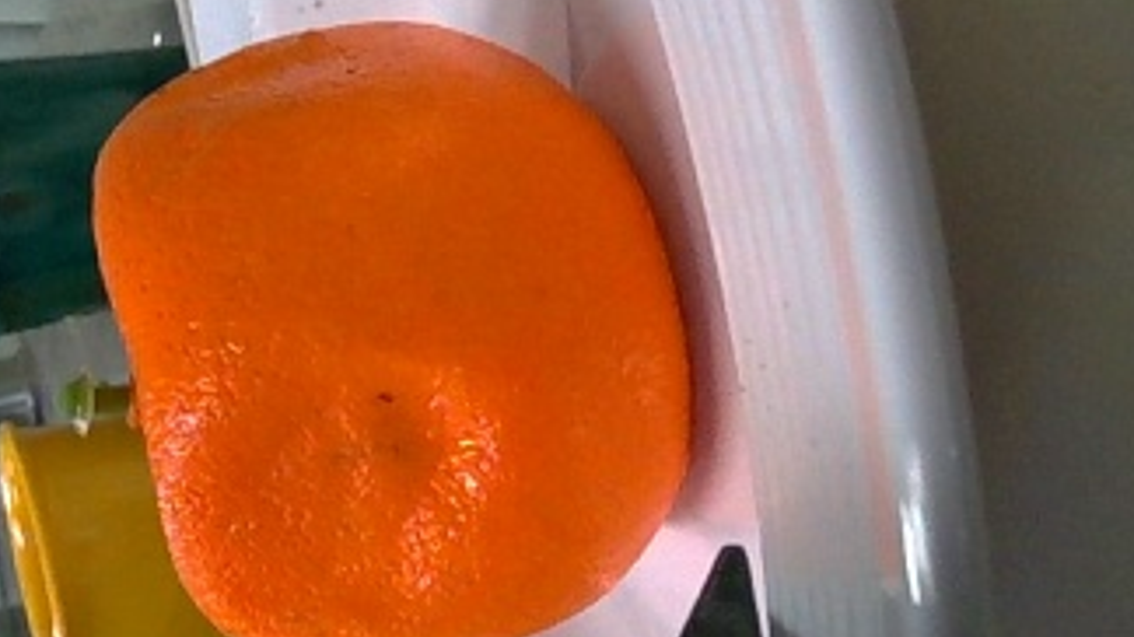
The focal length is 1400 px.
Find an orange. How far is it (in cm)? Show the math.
Position in the image: (386, 271)
Edge pixels: (138, 405), (669, 278)
Size in the image = sqrt((669 - 138)^2 + (405 - 278)^2) = 546 px
True size ≈ 5.3 cm
Depth = focal length * true size / size in the image = 1400 * 5.3 / 546 = 13.6 cm
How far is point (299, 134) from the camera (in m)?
0.14
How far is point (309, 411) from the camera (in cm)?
13.0
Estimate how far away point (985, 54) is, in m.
0.12
